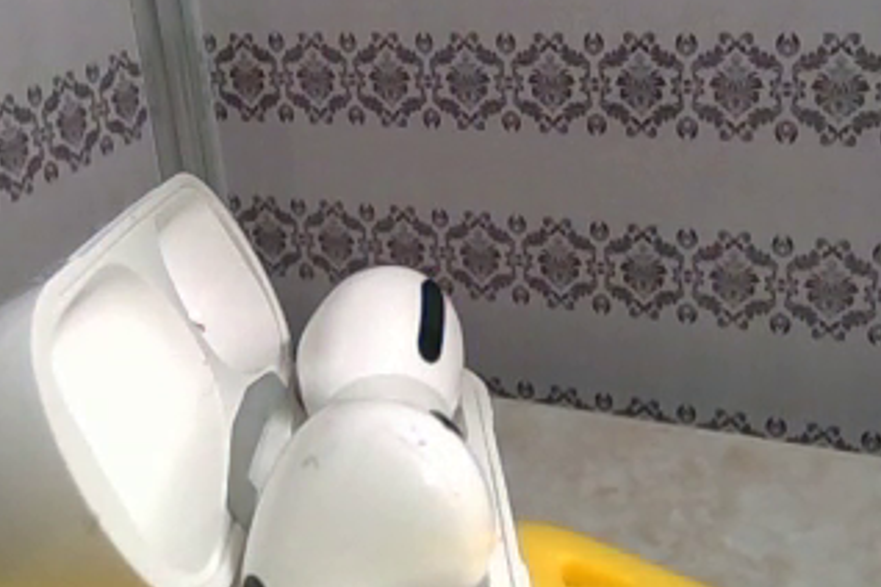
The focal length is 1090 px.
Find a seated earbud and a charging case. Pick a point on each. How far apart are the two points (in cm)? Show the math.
Seated earbud: at (369, 544), depth ≈ 6.1 cm
Charging case: at (112, 419), depth ≈ 6.6 cm
Offset in the image plane ≈ 1.7 cm
Depth offset = 6.6 − 6.1 = 0.5 cm
Total distance = √(offset in the image plane² + depth offset²) = √(1.7² + 0.5²) = 1.8 cm
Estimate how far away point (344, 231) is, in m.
0.84
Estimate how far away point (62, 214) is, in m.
0.77
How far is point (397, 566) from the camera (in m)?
0.06
